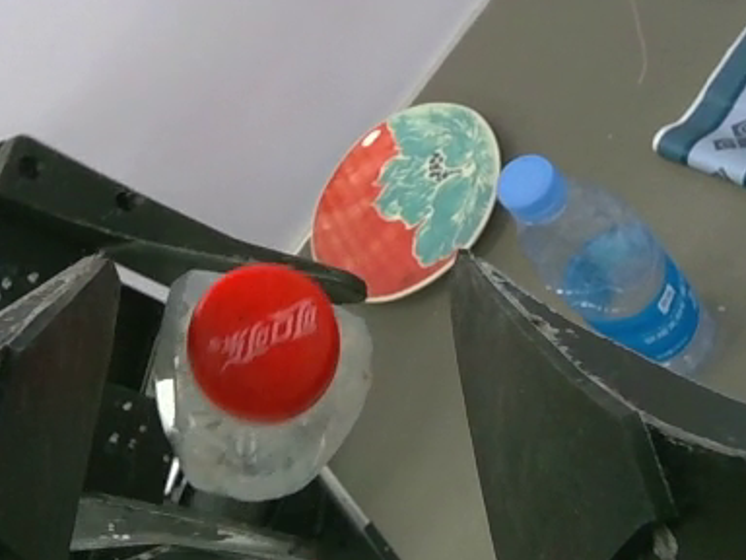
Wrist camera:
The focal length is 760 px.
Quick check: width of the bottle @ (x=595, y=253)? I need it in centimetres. It's about 6.2 centimetres across.
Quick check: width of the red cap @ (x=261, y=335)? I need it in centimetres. It's about 3.0 centimetres across.
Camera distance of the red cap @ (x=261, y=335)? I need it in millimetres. Its depth is about 148 millimetres.
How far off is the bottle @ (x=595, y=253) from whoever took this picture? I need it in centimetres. About 41.3 centimetres.
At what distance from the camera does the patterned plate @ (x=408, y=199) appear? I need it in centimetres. I'd estimate 75.1 centimetres.
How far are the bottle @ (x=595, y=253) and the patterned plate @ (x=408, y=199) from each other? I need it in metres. That's roughly 0.343 metres.
